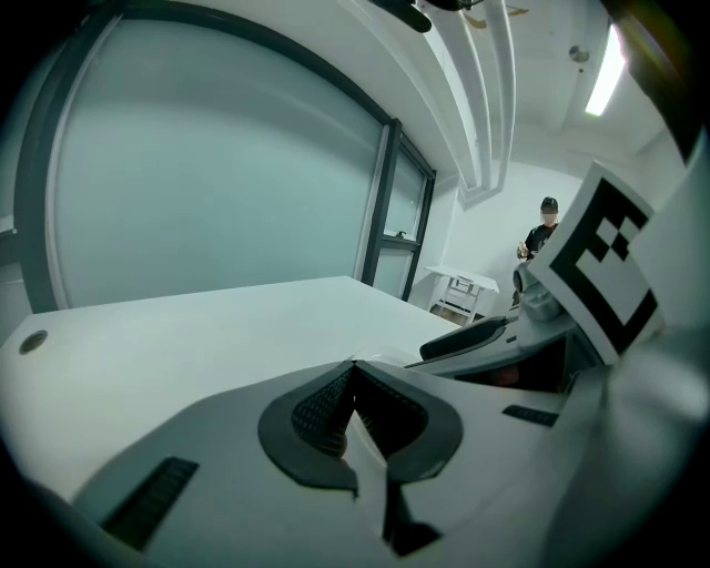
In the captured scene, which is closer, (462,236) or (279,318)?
(279,318)

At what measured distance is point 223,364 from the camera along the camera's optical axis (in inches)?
6.67

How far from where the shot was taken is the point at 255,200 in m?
0.597

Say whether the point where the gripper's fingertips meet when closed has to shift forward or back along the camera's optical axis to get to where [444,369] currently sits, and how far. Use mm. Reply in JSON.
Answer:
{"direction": "back", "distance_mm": 29}

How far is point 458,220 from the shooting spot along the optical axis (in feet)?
7.504

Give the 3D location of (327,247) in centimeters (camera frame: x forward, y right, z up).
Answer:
(98.5, -15.6, 21.1)

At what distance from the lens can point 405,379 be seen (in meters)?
0.075

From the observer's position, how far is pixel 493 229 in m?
1.976

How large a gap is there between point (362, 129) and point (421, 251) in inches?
54.52

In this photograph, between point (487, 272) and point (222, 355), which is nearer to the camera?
point (222, 355)

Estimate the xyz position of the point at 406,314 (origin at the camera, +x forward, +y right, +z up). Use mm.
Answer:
(406, 132, -79)

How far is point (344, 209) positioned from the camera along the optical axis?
975 mm

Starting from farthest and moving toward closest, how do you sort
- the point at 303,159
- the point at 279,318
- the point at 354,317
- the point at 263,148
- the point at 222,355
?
the point at 303,159
the point at 263,148
the point at 354,317
the point at 279,318
the point at 222,355

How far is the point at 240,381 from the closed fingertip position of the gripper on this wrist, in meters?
0.161

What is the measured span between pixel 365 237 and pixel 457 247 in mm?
1961

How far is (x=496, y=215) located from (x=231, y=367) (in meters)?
3.030

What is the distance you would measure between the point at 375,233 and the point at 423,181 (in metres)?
1.063

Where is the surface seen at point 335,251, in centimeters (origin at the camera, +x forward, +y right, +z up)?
(104.1, -11.5, 20.1)

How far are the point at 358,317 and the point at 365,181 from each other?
1.001 metres

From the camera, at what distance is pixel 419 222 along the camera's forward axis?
1.762m

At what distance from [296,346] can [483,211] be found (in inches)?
115.94

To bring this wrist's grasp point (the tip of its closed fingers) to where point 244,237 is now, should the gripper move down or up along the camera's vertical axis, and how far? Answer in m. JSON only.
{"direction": "up", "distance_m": 0.243}

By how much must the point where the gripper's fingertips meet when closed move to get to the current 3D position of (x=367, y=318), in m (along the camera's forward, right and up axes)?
(0.245, 0.022, -0.024)

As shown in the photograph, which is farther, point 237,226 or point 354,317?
point 237,226

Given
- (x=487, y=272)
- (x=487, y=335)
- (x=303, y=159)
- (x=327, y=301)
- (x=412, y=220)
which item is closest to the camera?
(x=487, y=335)

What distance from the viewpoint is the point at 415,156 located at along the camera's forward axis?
120.2cm

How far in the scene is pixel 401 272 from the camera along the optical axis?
1863 millimetres
